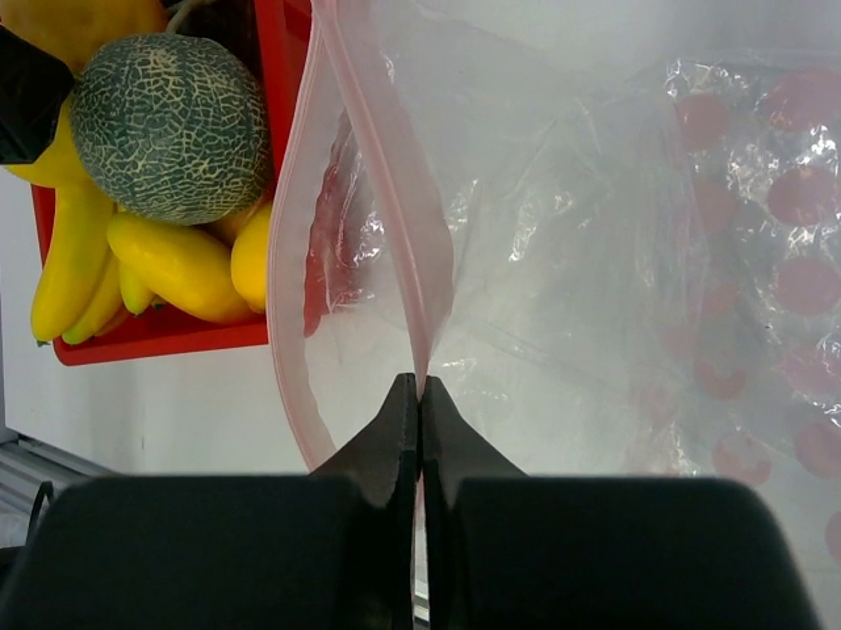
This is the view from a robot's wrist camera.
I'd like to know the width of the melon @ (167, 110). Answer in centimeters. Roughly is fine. 11 cm
